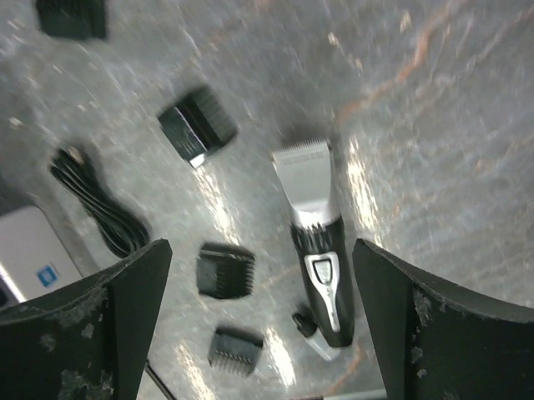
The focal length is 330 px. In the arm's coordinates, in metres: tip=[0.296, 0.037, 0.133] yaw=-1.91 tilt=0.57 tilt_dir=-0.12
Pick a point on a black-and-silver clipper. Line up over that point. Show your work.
Black-and-silver clipper: at (303, 166)
Spot straight below the gripper: (279, 191)
Error right in the picture ≈ 0.016 m
Error up in the picture ≈ 0.017 m
Picture right, in the arm's axes = (cos(yaw), sin(yaw)) = (cos(-1.91), sin(-1.91)) = (-0.333, -0.943)
Picture up, in the arm's axes = (-sin(yaw), cos(yaw)) = (0.943, -0.333)
Move = error right × picture right + error up × picture up = 0.016 × (-0.333, -0.943) + 0.017 × (0.943, -0.333) = (0.011, -0.021) m
Target = tip + move = (0.296, 0.037) + (0.011, -0.021) = (0.307, 0.016) m
Distance to move = √(0.011² + (-0.021)²) = 0.024 m
Lined up before moving (within 0.02 m)? 0.024 ≥ 0.02, so no
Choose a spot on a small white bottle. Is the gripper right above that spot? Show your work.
Small white bottle: at (306, 325)
Spot straight below the gripper: (279, 191)
Error right in the picture ≈ 0.024 m
Error up in the picture ≈ -0.133 m
Picture right, in the arm's axes = (cos(yaw), sin(yaw)) = (cos(-1.91), sin(-1.91)) = (-0.333, -0.943)
Picture up, in the arm's axes = (-sin(yaw), cos(yaw)) = (0.943, -0.333)
Move = error right × picture right + error up × picture up = 0.024 × (-0.333, -0.943) + (-0.133) × (0.943, -0.333) = (-0.133, 0.022) m
Target = tip + move = (0.296, 0.037) + (-0.133, 0.022) = (0.163, 0.059) m
Distance to move = √((-0.133)² + 0.022²) = 0.135 m
Lined up (within 0.02 m)? 0.135 ≥ 0.02, so no
